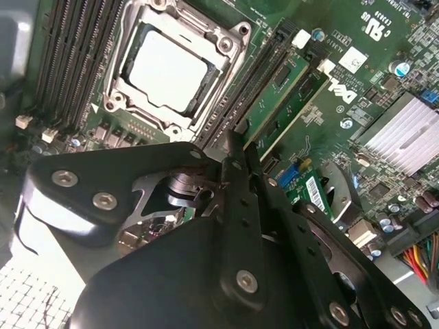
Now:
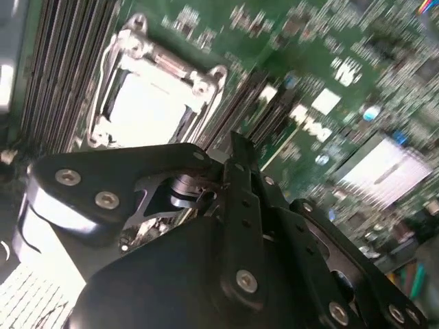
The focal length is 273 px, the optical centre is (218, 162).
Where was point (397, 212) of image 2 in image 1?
[422, 181]
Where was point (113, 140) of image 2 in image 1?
[131, 105]
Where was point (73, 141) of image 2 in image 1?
[90, 106]
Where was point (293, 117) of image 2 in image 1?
[321, 73]
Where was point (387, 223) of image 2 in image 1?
[411, 194]
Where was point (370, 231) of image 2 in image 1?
[392, 203]
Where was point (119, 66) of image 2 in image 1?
[140, 23]
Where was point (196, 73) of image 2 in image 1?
[219, 30]
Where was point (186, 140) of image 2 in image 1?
[206, 104]
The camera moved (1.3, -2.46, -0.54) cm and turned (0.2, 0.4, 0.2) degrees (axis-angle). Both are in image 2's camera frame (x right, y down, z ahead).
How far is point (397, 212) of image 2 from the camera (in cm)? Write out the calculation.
In image 1: (422, 181)
Lens distortion: small
Without the rotation = (422, 181) rotated by (-0.2, -0.4, -0.2) degrees = (419, 181)
Parallax in y = 181 - 212 = -31 px
Pixels from centre = 181 - 162 = 19 px
Depth = (focal length * move down - pixels from centre * move ahead) / parallax = (273 * (-2.46) - 19 * (-0.54)) / (-31) = (-671.58 - (-10.26)) / (-31) = -661.32 / (-31) = 21.3 cm
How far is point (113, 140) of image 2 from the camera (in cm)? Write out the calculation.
In image 1: (131, 105)
Lens distortion: small
Without the rotation = (131, 105) rotated by (-0.2, -0.4, -0.2) degrees = (129, 106)
Parallax in y = 106 - 140 = -34 px
Pixels from centre = 106 - 162 = -56 px
Depth = (focal length * move down - pixels from centre * move ahead) / parallax = (273 * (-2.46) - (-56) * (-0.54)) / (-34) = (-671.58 - 30.24) / (-34) = -701.82 / (-34) = 20.6 cm
